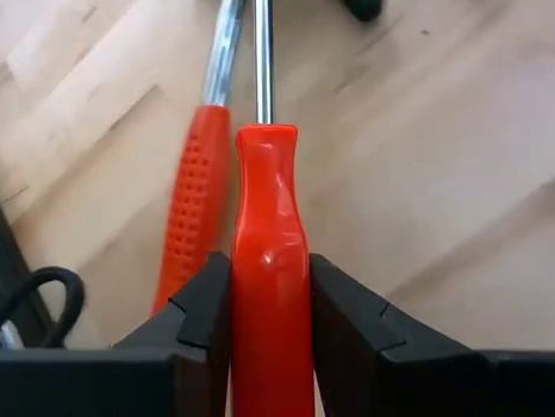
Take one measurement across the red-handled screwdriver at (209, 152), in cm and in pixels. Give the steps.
Physical span ≈ 1.7 cm
Endpoints: (185, 148), (227, 156)
Span in the image = √((227 - 185)² + (156 - 148)²) = 43 px
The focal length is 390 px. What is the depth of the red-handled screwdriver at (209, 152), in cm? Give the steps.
Depth = focal length × physical span / span in the image = 390 × 1.7 / 43 = 15.4 cm
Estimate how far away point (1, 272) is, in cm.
17.9
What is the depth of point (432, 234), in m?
0.131
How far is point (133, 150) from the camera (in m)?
0.180
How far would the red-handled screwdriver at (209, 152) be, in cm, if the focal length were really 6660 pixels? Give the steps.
Depth = focal length × physical span / span in the image = 6660 × 1.7 / 43 = 263.3 cm
